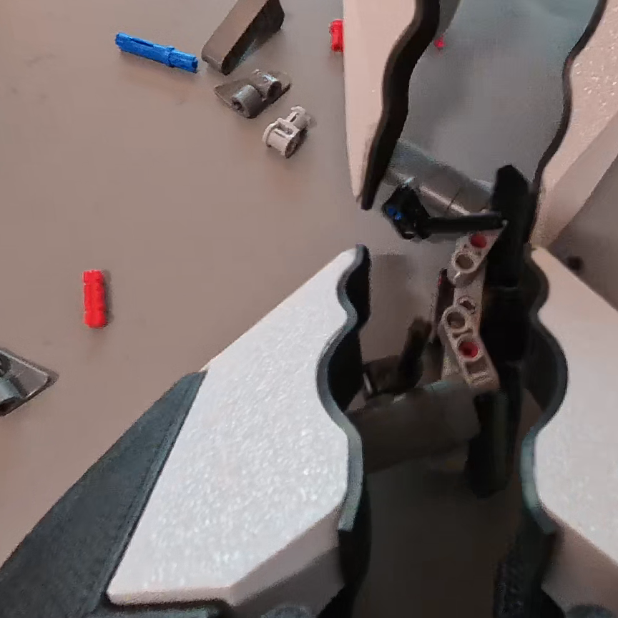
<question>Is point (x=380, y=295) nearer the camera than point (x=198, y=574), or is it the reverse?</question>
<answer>point (x=198, y=574)</answer>
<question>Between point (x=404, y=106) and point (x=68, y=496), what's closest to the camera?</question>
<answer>point (x=68, y=496)</answer>
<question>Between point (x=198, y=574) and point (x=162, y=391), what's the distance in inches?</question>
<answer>3.8 inches</answer>
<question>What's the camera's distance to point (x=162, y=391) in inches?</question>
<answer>6.4 inches</answer>
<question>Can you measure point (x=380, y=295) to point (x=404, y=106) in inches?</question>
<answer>2.1 inches</answer>
